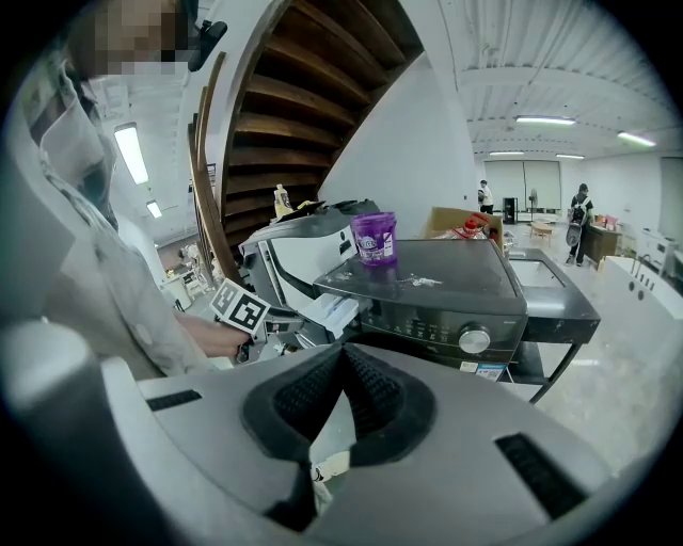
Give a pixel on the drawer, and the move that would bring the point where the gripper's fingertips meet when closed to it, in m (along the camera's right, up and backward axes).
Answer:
(332, 310), offset (-0.022, -0.080, -0.375)

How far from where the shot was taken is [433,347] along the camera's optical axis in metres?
0.34

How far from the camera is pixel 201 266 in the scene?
2.91m

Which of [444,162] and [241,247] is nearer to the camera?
[241,247]

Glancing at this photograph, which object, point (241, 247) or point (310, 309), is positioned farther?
point (241, 247)

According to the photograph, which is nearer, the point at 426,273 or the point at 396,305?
the point at 396,305

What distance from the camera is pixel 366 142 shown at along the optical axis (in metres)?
1.53

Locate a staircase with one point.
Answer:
(310,97)

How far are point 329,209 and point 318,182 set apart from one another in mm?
1497

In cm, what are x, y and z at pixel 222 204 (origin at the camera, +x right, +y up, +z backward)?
(-111.6, 59.5, -124.1)

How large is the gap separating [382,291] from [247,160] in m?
1.50

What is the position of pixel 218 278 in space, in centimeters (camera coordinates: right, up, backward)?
(-160.5, -14.6, -178.2)

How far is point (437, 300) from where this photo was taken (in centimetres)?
32.9

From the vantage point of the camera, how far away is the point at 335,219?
910 mm

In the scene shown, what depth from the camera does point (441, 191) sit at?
1389 mm

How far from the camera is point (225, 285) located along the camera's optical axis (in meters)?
0.26

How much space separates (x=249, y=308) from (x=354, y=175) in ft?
6.44

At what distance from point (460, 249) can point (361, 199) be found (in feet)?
5.00

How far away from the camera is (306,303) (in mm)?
881
